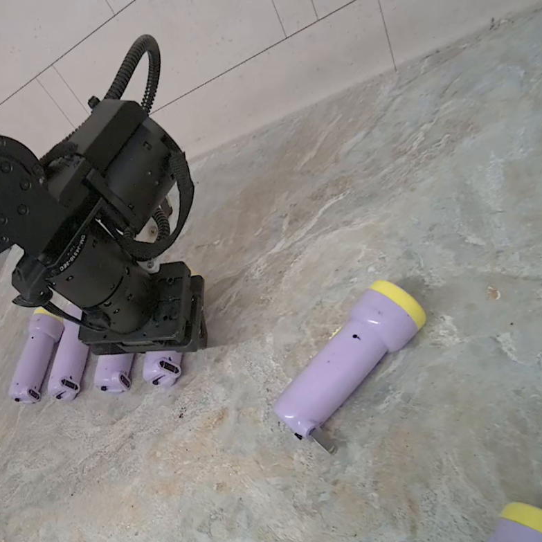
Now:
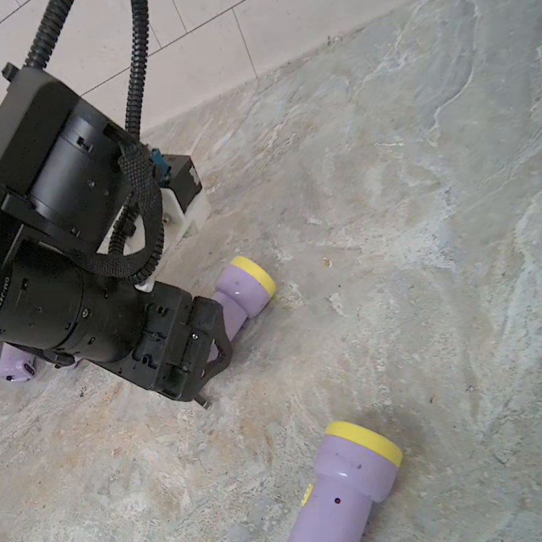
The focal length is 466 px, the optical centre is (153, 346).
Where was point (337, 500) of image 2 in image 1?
out of view
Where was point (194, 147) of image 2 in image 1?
[318, 147]
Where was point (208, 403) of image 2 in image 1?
[334, 447]
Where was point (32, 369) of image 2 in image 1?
[127, 381]
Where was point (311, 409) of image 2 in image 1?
[470, 474]
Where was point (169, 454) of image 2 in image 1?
[283, 500]
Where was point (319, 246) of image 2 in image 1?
[481, 272]
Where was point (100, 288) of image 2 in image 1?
moved
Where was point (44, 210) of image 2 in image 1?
moved
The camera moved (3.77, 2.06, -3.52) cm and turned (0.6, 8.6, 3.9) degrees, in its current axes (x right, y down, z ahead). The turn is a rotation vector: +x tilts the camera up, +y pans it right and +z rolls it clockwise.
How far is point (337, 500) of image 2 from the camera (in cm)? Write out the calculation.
Match in image 1: out of view, so can't triangulate
Depth ≈ 27.7 cm
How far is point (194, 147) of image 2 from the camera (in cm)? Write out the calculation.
Match in image 1: (318, 147)
Lens distortion: small, but non-square pixels can throw off triangulation
Depth ≈ 58.3 cm
